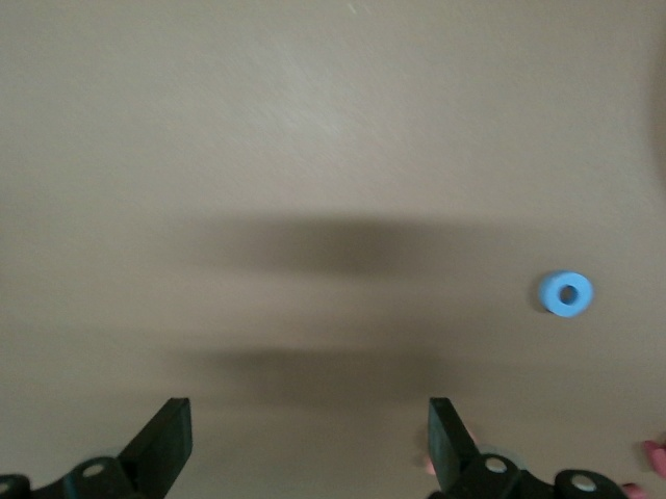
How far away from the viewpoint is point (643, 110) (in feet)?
0.673

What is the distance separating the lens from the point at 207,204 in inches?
8.42

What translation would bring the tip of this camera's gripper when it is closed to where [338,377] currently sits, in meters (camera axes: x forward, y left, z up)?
(0.069, -0.012, -0.009)

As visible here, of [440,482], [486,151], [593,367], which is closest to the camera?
[440,482]

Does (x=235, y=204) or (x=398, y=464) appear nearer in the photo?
(x=235, y=204)

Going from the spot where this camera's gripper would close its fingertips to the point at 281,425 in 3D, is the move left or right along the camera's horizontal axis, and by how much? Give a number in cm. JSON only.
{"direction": "left", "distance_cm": 2.2}

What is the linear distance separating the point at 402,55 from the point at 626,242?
0.518ft

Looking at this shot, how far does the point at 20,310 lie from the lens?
0.225 meters

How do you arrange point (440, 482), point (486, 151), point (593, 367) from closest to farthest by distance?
point (440, 482) < point (486, 151) < point (593, 367)

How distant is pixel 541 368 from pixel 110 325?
0.248 metres

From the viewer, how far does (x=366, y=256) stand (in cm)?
22.0

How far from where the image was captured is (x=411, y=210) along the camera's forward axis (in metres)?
0.215

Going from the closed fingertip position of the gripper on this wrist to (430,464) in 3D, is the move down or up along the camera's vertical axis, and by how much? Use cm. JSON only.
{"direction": "down", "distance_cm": 6.6}

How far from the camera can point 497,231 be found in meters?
0.217

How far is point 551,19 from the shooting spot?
7.75 inches

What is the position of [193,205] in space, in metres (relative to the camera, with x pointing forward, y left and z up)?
(0.214, 0.076, 0.026)

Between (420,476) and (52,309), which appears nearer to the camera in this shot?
(52,309)

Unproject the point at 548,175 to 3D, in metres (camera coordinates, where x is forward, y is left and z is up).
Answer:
(0.212, -0.112, 0.042)

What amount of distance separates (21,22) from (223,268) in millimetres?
155

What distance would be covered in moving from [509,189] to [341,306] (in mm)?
110

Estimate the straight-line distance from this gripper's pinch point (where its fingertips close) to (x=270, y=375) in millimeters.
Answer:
74

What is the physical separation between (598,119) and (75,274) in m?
0.291

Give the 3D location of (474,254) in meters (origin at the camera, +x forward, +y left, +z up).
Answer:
(0.220, -0.075, 0.000)

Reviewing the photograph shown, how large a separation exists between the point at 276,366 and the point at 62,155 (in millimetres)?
161

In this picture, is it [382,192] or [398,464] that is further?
[398,464]

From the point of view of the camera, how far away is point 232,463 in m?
0.243

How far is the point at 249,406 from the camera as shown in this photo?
0.774ft
